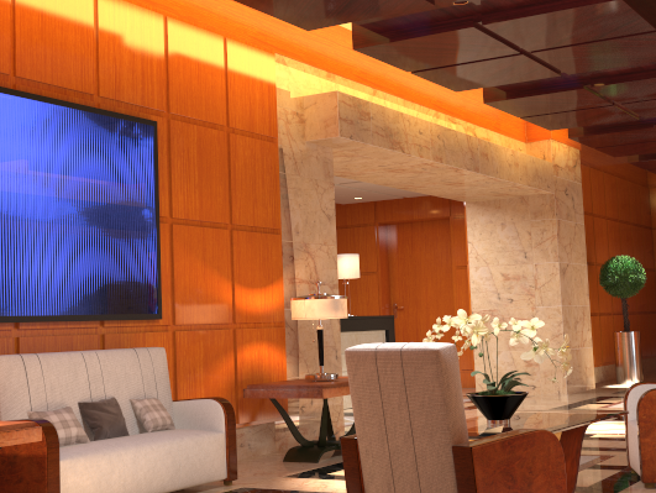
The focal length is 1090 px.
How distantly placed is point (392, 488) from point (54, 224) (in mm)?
3359

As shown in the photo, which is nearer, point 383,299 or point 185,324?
point 185,324

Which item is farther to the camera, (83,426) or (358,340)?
(358,340)

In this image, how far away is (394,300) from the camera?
18226 mm

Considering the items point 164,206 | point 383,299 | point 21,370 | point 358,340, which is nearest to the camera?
point 21,370

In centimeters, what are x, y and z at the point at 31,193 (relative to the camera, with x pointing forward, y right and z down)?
(680, -187, -33)

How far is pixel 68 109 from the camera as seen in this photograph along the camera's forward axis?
23.5 ft

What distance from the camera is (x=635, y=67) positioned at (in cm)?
1054

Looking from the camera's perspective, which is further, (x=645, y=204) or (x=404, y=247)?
(x=645, y=204)

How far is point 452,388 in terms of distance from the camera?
4.29 metres

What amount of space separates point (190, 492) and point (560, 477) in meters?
3.23

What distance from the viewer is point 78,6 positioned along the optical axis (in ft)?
24.2

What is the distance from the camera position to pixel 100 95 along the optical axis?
24.7ft

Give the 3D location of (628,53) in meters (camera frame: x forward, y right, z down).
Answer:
(9.57, 2.58, -1.66)

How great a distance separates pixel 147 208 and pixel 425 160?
4458 mm

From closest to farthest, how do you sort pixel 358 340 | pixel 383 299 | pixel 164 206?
pixel 164 206, pixel 358 340, pixel 383 299

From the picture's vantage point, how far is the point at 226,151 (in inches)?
348

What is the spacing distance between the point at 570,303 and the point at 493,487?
11.6 metres

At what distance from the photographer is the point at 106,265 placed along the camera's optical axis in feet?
24.2

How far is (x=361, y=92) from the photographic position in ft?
36.6

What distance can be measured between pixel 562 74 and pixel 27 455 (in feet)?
22.3

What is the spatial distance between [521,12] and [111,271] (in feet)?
11.8

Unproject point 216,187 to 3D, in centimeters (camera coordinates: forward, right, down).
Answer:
(869, -89, -47)
